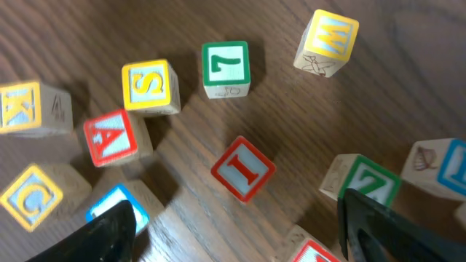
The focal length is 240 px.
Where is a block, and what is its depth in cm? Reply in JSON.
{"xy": [329, 36], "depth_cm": 15.2}
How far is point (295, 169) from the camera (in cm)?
17.2
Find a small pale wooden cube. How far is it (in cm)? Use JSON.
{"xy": [36, 115], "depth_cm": 14.9}
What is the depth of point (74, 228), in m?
0.170
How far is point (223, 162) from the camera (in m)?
0.143
